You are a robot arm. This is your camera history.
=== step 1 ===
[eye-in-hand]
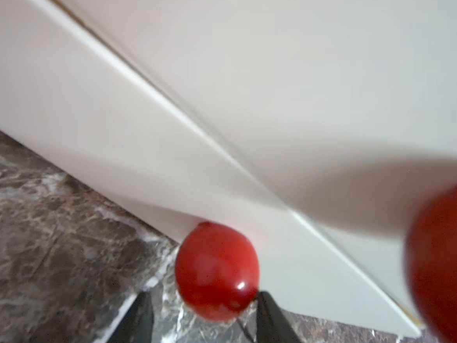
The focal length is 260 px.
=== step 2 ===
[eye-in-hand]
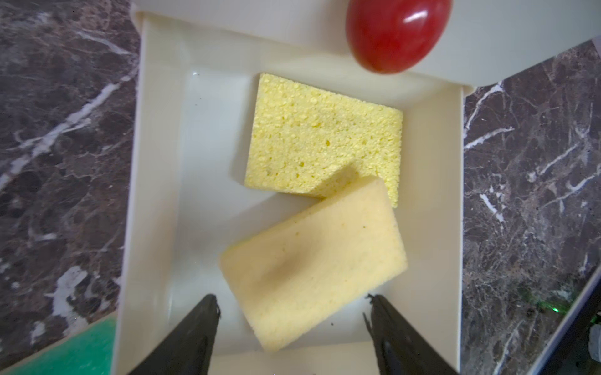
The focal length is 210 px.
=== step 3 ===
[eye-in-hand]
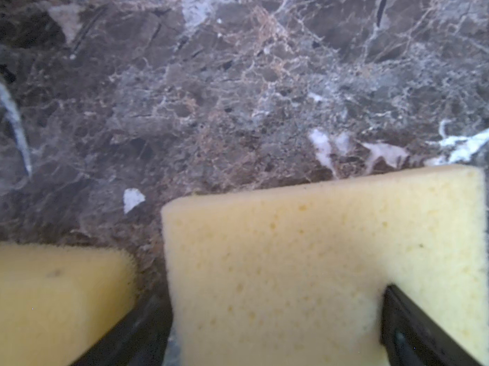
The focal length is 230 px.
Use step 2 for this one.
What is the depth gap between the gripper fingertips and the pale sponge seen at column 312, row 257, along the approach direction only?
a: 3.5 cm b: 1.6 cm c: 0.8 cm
a
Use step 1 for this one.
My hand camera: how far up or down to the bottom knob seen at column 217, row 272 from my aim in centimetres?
up 1.7 cm
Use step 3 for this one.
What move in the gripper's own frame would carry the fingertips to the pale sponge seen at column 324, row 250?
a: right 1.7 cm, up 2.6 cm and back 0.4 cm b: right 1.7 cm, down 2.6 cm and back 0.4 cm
a
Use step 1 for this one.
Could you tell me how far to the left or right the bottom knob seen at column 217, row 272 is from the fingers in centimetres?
right 0.4 cm
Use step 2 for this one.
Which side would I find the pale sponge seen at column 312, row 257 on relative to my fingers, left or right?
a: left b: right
b
